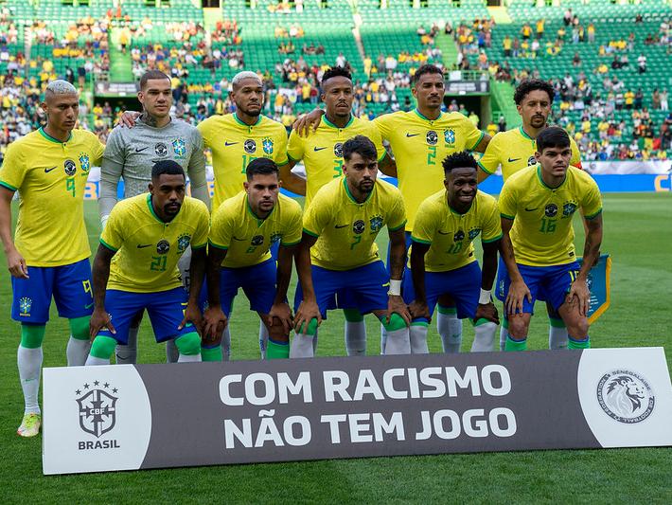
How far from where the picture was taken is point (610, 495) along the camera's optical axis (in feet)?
14.5

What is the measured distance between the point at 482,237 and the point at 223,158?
6.48 feet

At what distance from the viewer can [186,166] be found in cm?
620

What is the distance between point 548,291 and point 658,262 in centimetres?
863

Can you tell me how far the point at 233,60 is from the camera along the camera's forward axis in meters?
39.9

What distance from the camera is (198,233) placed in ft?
18.4

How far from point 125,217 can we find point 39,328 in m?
1.07

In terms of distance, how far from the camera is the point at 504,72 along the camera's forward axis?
39.2 m

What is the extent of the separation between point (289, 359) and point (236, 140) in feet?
6.95

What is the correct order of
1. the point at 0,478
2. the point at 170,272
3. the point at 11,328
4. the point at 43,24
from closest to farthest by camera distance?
the point at 0,478 < the point at 170,272 < the point at 11,328 < the point at 43,24

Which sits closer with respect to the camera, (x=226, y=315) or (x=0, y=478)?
(x=0, y=478)

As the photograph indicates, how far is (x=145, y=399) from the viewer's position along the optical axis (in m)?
4.86

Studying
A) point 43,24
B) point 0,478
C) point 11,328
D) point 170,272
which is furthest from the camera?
point 43,24

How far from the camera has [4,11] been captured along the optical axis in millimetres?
40562

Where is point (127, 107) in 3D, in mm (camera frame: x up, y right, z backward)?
(6334, -9128, -38375)

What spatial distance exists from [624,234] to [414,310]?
1316 cm

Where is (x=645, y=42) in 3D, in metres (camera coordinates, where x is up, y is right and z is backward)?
(10.01, 14.72, -41.78)

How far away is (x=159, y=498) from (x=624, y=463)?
2549 mm

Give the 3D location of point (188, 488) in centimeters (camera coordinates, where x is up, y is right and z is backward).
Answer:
(-122, -76, -455)

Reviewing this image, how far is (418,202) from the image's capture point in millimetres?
6719

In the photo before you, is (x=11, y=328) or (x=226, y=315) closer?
(x=226, y=315)

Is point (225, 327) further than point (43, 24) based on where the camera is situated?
No

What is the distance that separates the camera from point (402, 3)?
150ft
